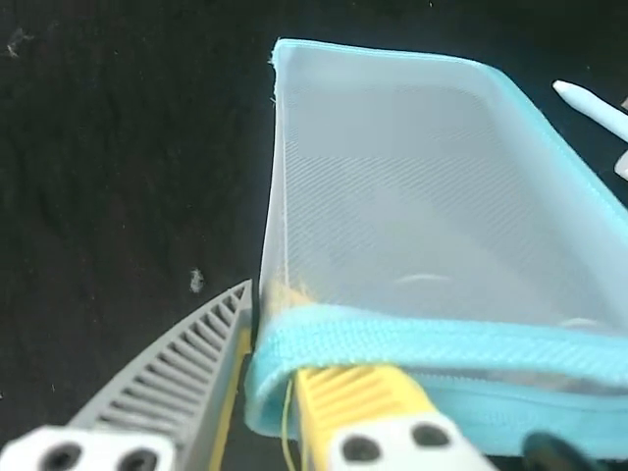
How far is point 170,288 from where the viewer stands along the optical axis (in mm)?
269

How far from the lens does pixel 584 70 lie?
0.868 feet

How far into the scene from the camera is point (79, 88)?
28.2cm

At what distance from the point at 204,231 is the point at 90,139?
9.2cm

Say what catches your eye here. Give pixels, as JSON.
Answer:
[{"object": "pouch", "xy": [421, 195]}]

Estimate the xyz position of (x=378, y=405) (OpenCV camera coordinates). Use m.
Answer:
(0.014, 0.033, 0.083)

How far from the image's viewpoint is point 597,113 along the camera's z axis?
25.9cm

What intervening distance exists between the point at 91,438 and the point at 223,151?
217 mm

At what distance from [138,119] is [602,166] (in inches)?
10.96

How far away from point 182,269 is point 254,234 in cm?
4.9

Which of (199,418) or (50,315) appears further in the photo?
(50,315)

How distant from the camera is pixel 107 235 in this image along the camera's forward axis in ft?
0.898

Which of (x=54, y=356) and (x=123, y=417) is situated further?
(x=54, y=356)

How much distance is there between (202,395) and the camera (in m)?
0.088

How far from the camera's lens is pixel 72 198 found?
0.908 feet

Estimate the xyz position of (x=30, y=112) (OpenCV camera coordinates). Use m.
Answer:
(-0.171, -0.074, 0.282)

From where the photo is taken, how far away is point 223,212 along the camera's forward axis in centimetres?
27.0
